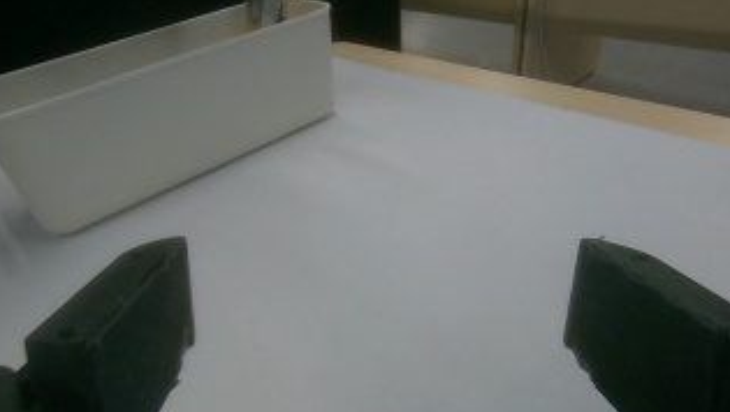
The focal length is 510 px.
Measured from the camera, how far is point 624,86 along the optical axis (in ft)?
6.932

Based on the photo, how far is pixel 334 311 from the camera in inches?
10.39

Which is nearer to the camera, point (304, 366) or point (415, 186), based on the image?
point (304, 366)

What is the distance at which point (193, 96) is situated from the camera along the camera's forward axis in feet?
1.180

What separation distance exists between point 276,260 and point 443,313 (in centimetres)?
10.6

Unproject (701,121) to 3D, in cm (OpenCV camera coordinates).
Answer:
(28.2, -7.1, 44.3)

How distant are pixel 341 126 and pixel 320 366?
0.259 m

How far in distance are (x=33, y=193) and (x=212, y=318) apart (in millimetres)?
162

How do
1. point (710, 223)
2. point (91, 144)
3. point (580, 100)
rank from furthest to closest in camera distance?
point (580, 100), point (91, 144), point (710, 223)

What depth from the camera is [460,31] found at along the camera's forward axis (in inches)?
107.82

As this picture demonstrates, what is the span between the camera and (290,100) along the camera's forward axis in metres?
0.418

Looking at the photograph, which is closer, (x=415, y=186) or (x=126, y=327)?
(x=126, y=327)

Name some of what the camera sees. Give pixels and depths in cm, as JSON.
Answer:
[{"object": "white bin", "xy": [158, 103], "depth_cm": 34.4}]

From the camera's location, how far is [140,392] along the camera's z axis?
2.77 inches

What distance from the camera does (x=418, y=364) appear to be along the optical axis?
9.14 inches

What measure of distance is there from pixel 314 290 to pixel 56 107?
0.647 ft

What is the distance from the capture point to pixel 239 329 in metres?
0.257

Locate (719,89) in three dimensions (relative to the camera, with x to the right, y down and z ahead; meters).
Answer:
(1.350, -0.445, 2.019)
